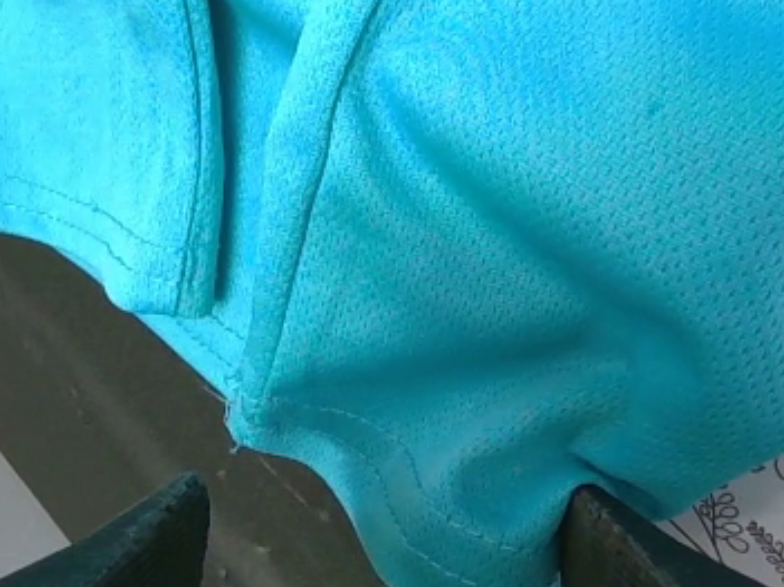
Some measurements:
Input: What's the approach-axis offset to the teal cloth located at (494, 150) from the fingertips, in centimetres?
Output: 1.6 cm
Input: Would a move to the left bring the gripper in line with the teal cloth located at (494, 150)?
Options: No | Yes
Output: No
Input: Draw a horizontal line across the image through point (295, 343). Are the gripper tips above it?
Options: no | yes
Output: no
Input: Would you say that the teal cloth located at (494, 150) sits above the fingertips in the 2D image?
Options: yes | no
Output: yes
